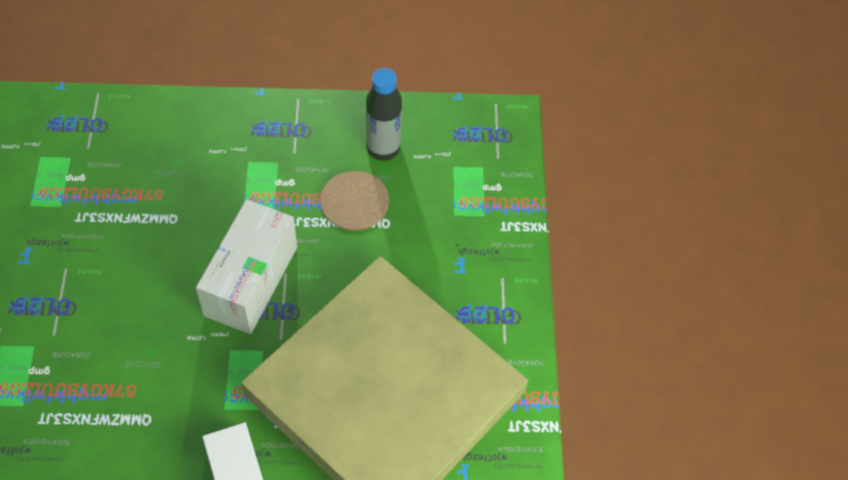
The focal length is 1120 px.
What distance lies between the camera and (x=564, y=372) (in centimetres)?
227.8

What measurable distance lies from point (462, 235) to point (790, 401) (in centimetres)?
111.8

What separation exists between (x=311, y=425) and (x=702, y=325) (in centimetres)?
128.6

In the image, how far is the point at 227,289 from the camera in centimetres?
131.3

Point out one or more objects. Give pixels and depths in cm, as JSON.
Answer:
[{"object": "bottle", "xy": [383, 116], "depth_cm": 141.8}]

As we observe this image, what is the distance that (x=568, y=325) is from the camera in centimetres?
233.1

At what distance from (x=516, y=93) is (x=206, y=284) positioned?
1450mm

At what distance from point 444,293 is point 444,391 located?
15.4cm

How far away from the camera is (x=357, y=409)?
50.48 inches

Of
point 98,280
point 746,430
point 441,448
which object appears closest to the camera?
point 441,448

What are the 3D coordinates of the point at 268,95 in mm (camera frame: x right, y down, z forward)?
(-215, -200, 1551)

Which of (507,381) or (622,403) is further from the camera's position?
(622,403)

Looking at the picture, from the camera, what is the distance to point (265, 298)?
1.374m

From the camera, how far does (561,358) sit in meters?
2.293

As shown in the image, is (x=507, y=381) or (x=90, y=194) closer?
(x=507, y=381)

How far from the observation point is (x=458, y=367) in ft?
4.309

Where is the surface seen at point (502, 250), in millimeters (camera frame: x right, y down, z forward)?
(101, 13, 1442)

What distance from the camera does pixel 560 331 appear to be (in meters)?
2.323
